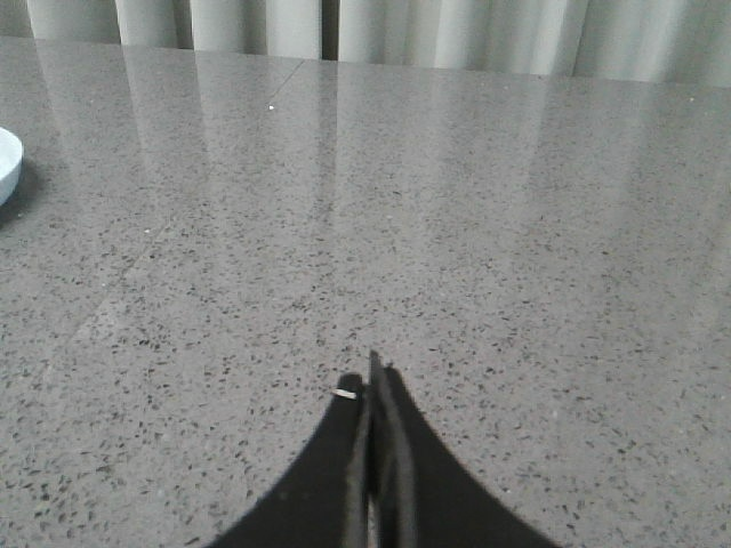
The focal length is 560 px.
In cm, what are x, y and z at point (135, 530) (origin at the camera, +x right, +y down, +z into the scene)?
(-6.3, 7.5, 15.7)

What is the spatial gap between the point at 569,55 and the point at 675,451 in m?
0.576

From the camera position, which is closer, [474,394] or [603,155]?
[474,394]

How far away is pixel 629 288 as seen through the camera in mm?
274

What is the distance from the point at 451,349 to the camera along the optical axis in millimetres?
228

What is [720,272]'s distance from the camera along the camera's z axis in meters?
0.291

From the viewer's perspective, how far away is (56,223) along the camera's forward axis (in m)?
0.302

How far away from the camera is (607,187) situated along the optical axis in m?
0.378

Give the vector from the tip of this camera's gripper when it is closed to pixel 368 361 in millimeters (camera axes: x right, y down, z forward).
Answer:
(0, 7, 101)

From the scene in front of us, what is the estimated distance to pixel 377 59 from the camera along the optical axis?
0.690m

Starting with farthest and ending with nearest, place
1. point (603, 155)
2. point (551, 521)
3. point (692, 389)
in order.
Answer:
1. point (603, 155)
2. point (692, 389)
3. point (551, 521)

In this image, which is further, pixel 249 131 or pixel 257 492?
pixel 249 131

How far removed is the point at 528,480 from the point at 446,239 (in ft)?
0.503

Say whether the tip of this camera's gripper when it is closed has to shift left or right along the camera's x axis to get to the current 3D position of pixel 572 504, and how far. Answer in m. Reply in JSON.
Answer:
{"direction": "right", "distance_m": 0.060}

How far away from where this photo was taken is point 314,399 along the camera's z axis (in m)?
0.202

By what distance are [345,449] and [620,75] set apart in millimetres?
708

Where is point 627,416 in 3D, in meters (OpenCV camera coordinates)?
(0.095, 0.055, 0.202)

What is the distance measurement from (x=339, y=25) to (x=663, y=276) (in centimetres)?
50.9

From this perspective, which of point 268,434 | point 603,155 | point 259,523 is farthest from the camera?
point 603,155

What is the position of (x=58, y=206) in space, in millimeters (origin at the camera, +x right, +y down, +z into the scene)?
(-170, -31, 319)

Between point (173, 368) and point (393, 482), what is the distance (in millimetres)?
157

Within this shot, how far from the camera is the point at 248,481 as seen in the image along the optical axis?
172mm

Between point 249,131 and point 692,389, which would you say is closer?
point 692,389

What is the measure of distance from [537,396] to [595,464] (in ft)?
0.103

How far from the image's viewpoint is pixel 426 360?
22.2cm

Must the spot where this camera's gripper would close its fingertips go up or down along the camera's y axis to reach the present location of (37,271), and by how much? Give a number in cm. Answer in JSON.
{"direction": "up", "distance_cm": 2.7}

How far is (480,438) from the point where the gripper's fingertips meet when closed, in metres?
0.087
